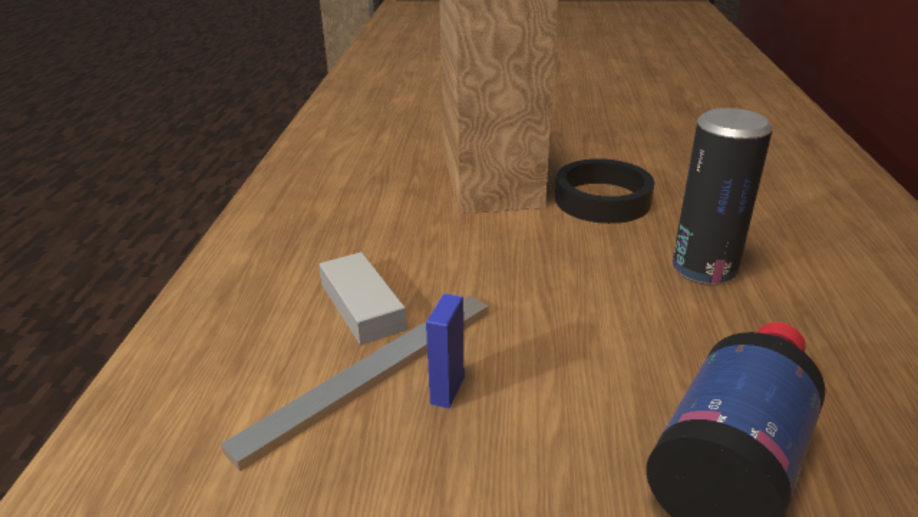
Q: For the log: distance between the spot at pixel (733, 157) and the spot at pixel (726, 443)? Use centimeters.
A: 24.3 centimetres.
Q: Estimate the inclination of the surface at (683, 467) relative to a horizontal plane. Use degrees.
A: 90 degrees.
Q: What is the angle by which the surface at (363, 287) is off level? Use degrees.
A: 0 degrees.
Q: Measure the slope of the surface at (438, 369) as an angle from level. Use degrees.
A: 90 degrees.
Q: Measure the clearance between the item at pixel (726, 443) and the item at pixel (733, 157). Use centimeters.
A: 10.3 centimetres.
